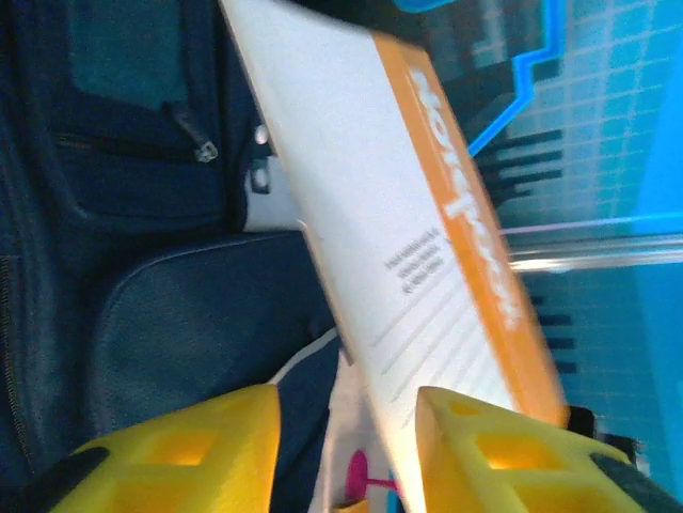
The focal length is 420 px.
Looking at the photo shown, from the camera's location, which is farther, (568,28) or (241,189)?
(568,28)

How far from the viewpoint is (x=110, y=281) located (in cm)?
19.8

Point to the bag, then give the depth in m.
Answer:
(161, 322), 0.222 m

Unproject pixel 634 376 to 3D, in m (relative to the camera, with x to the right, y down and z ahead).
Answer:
(0.484, 0.199, 0.678)

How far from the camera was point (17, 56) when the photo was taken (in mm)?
172

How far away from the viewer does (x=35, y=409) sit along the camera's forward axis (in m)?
0.182

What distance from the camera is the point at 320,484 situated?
19.14 inches

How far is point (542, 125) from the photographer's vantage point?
54.5 centimetres

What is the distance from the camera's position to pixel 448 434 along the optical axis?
0.069 meters

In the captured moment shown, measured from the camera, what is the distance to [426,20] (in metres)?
0.437

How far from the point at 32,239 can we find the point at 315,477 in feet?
0.965

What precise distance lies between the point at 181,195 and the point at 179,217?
0.014 meters

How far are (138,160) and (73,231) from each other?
0.053 meters

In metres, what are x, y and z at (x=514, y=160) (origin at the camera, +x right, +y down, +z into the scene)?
(0.256, -0.140, 0.611)

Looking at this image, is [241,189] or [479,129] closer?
[241,189]

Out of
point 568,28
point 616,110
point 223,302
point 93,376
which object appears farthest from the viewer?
point 616,110

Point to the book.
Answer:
(395,214)

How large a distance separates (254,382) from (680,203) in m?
0.713

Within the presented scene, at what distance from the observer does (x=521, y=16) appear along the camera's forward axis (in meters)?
0.421
